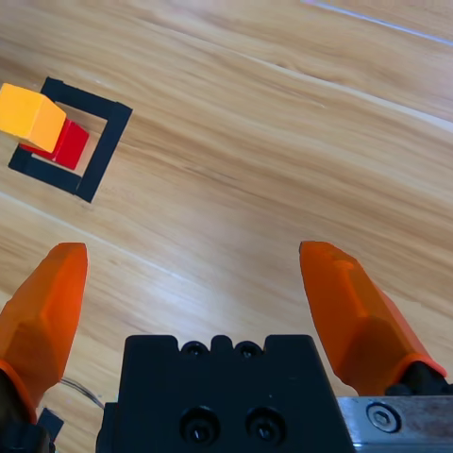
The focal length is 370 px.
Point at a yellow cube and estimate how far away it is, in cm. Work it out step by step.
Pixel: (25, 113)
Opposite edges: (18, 138), (39, 93)
Size in pixels = √((39 - 18)² + (138 - 93)²) = 50 px
True size ≈ 3.9 cm
Depth = focal length · true size / size in pixels = 370 · 3.9 / 50 = 28.9 cm
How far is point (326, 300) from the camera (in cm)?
12.3
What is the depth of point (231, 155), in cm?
34.6
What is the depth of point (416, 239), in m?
0.32
